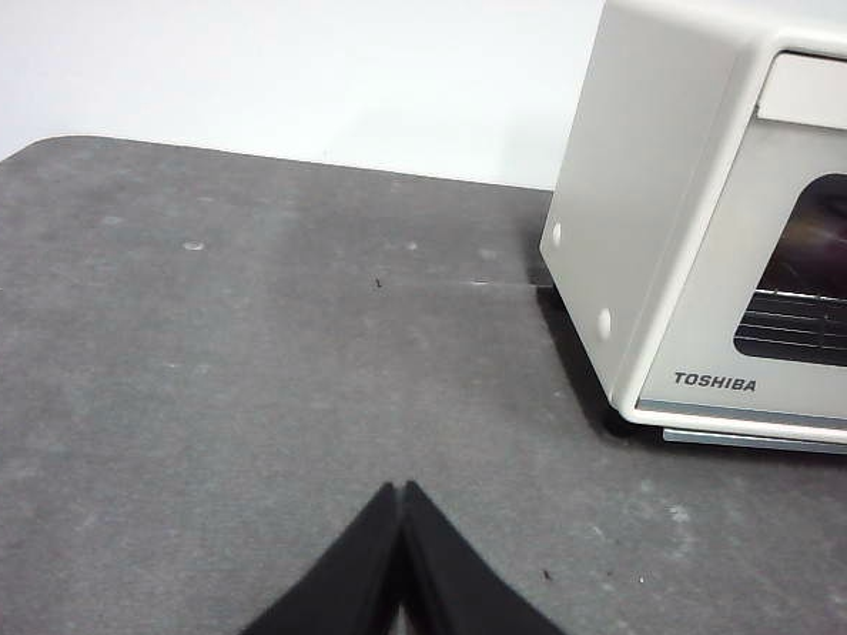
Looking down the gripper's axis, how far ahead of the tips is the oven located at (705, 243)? 17 cm
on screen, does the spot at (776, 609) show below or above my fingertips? below
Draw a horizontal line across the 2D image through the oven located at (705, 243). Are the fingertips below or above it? below
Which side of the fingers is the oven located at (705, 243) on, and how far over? right: 13 cm
